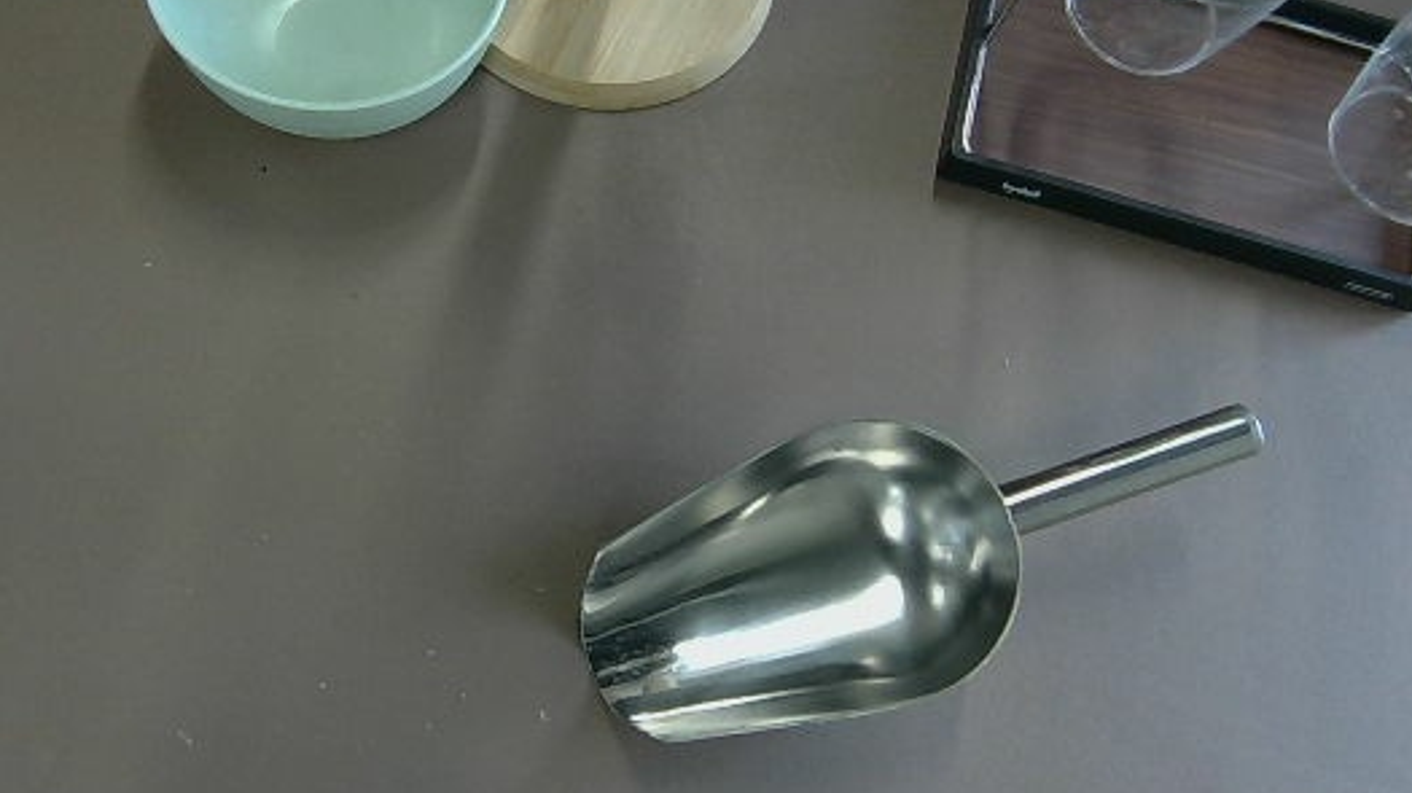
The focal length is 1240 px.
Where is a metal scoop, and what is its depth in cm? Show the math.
Location: (837, 581)
Opposite edges: (588, 650), (1261, 443)
Span in the image = √((1261 - 588)² + (650 - 443)²) = 704 px
Physical span ≈ 23.9 cm
Depth = focal length × physical span / span in the image = 1240 × 23.9 / 704 = 42.1 cm
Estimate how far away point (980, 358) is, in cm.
48.7
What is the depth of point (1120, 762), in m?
0.44
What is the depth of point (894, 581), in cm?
42.6
